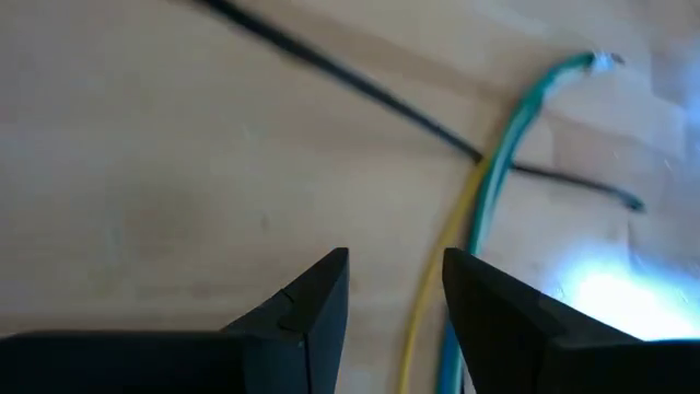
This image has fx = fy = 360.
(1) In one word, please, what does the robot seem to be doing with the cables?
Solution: Grasping
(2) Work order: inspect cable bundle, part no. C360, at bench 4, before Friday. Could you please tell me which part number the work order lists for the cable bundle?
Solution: Part no. C360
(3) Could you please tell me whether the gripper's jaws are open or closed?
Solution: Open, with a gap between them
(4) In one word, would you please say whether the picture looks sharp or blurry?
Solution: Blurry
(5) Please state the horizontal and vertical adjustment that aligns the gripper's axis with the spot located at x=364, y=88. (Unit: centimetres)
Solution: left by 0.6 / up by 4.9
